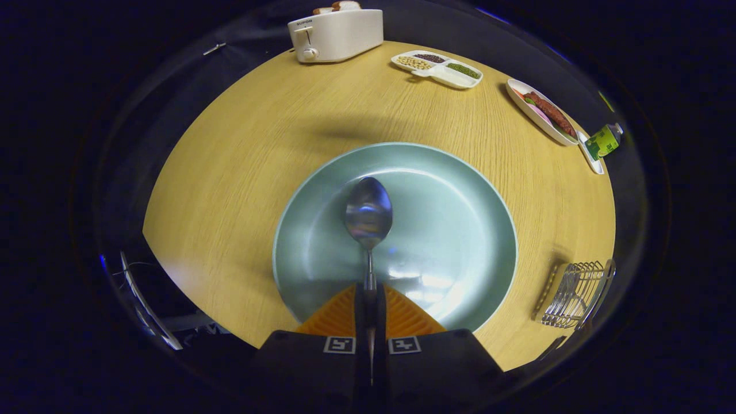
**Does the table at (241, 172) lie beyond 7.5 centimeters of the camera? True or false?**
true

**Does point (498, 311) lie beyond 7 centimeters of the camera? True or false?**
true

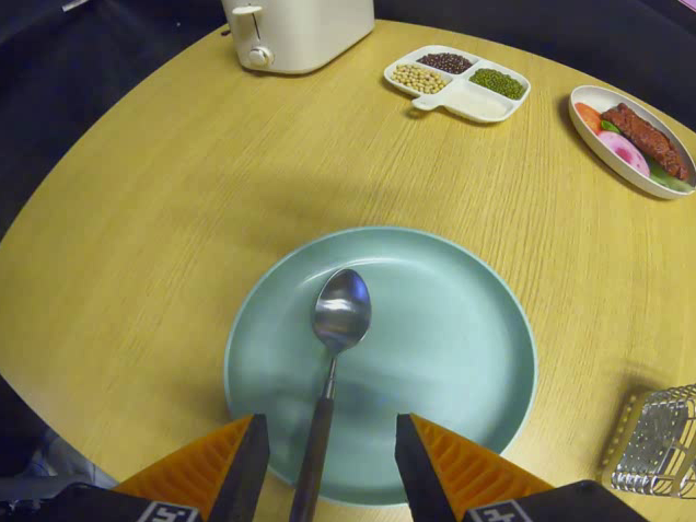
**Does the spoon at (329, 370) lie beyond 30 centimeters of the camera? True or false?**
false

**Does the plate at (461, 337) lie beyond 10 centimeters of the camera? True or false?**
true

